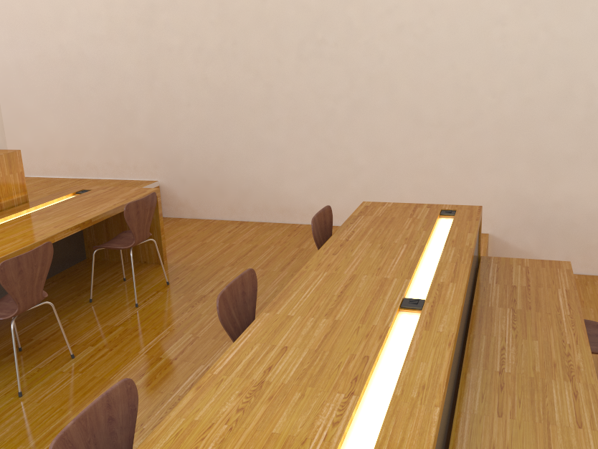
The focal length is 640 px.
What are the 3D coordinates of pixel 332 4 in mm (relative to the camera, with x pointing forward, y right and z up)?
(5300, 279, 1841)

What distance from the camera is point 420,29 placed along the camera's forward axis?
513 cm

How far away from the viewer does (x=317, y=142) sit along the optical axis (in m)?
5.68

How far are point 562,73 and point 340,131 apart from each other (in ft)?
6.01

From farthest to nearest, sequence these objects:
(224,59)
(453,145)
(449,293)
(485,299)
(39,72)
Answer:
(39,72) > (224,59) > (453,145) > (485,299) > (449,293)

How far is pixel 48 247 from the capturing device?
3.31 metres

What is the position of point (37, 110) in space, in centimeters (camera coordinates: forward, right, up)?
(653, -269, 118)

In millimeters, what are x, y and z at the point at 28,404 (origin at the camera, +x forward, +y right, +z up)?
(3098, -1315, -872)

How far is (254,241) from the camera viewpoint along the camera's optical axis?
5.48 metres

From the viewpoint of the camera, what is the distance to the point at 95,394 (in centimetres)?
316

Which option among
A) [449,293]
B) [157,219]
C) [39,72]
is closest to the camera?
[449,293]

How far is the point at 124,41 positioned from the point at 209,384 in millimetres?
4763

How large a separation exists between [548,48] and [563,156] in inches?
33.5

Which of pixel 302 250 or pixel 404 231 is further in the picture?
pixel 302 250

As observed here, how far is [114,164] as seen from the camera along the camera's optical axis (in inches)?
253

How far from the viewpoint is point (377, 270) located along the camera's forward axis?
294 cm

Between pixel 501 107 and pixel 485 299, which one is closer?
pixel 485 299

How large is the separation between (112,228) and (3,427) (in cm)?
233

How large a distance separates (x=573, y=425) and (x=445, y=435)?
1.54 ft

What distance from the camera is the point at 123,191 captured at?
4.80 meters

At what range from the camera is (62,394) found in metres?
3.17

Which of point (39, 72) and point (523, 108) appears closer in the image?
point (523, 108)

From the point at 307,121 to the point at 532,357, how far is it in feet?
11.2
